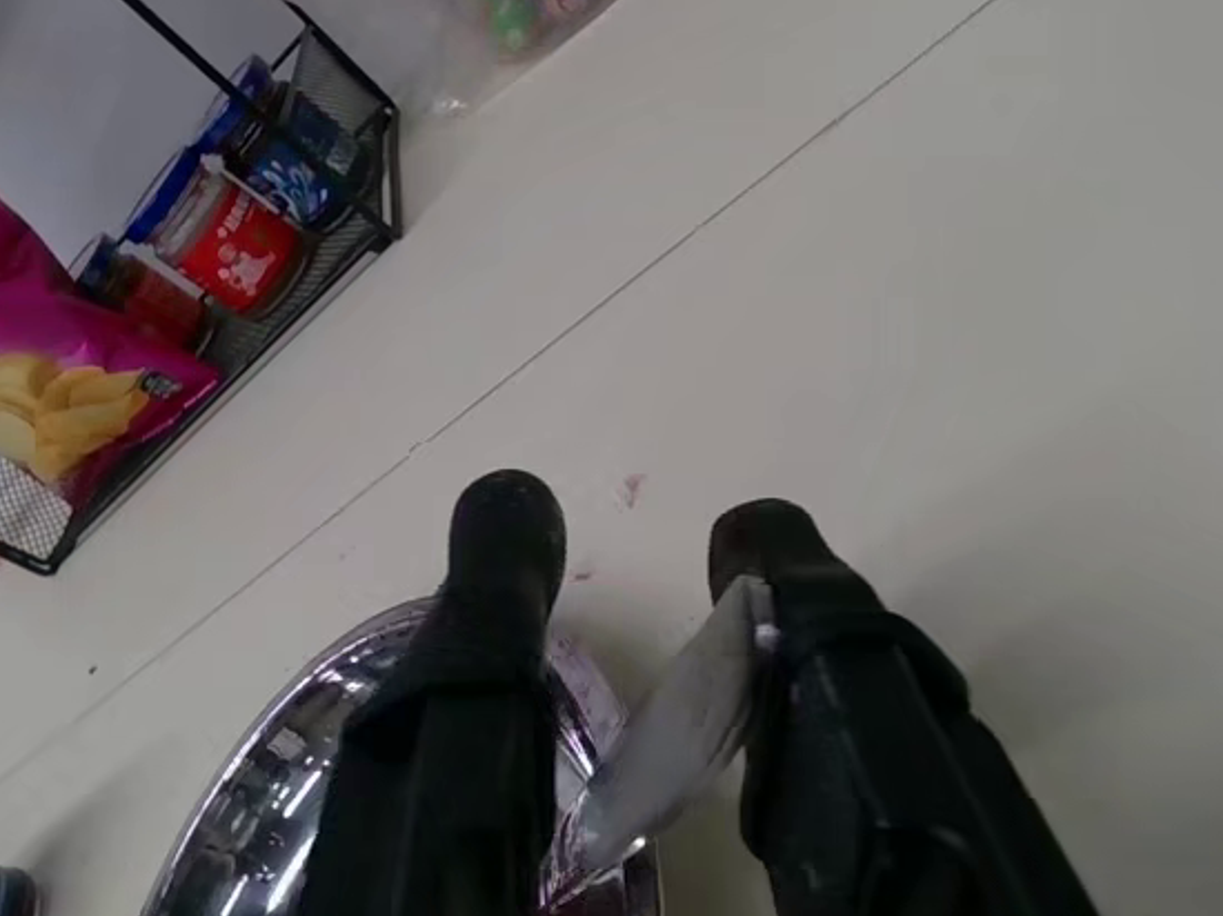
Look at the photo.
Question: Check whether the jar at pixel column 203, row 223 measures more than 1 in from side to side.
Answer: Yes

